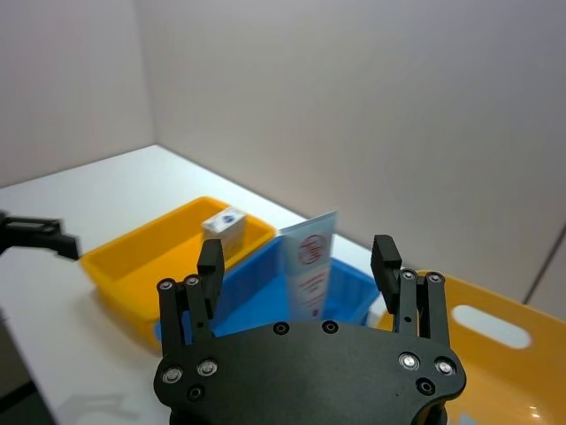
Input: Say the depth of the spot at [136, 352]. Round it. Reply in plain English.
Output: The spot at [136, 352] sits 45 cm from the camera.
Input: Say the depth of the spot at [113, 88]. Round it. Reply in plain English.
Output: The spot at [113, 88] has a depth from the camera of 87 cm.
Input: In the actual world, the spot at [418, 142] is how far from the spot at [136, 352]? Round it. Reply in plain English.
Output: The 3D distance between the spot at [418, 142] and the spot at [136, 352] comes to 47 cm.
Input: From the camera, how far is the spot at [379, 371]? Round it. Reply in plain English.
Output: The spot at [379, 371] lies at roughly 10 cm from the camera.
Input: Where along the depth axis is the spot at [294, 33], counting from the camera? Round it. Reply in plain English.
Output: From where the picture was taken, the spot at [294, 33] is about 53 cm away.
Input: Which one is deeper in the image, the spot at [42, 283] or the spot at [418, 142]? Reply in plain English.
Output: Of the pair the spot at [418, 142] and the spot at [42, 283], the one farther out is the spot at [42, 283].
